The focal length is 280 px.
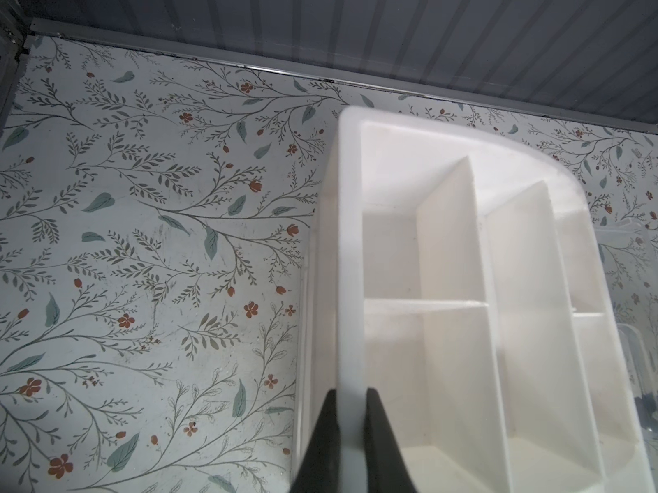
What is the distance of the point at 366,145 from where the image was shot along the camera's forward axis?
0.140 metres

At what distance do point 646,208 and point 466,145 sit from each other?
63.3 centimetres

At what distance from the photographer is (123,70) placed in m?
0.394

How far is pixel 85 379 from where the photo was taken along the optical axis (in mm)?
301

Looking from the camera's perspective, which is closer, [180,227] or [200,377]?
[200,377]

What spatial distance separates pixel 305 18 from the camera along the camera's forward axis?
40.2 centimetres

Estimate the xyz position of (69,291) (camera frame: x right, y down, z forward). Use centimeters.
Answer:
(-27.7, 4.6, 31.9)

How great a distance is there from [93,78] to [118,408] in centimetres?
38.3

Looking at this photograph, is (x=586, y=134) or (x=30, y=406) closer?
(x=30, y=406)

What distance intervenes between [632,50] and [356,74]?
46.2cm

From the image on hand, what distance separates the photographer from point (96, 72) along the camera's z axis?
1.274 feet

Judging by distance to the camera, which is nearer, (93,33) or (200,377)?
(200,377)

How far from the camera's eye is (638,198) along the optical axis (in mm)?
485

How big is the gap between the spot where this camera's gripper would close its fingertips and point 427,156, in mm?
122

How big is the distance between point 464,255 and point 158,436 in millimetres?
340

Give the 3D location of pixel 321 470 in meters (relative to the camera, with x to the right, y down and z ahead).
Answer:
(-0.001, 0.048, 0.064)

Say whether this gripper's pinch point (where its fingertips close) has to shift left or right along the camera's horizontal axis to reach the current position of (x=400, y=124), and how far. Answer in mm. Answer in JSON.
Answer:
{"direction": "right", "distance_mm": 28}

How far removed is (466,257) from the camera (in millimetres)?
150

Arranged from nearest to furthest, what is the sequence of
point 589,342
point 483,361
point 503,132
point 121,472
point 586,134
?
point 483,361 < point 589,342 < point 121,472 < point 503,132 < point 586,134

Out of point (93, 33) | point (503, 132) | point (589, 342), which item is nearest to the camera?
point (589, 342)

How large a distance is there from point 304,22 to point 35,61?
13.70 inches

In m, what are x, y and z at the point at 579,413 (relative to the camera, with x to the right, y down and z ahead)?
(0.139, 0.087, 0.142)

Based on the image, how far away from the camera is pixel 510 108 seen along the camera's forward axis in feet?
1.669

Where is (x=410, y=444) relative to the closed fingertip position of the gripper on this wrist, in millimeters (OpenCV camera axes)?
(44, 66, 76)

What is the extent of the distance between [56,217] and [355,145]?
38.4 centimetres

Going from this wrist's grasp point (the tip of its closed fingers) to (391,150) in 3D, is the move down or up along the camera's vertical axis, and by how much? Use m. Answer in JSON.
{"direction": "up", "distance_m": 0.098}

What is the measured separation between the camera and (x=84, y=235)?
1.102 ft
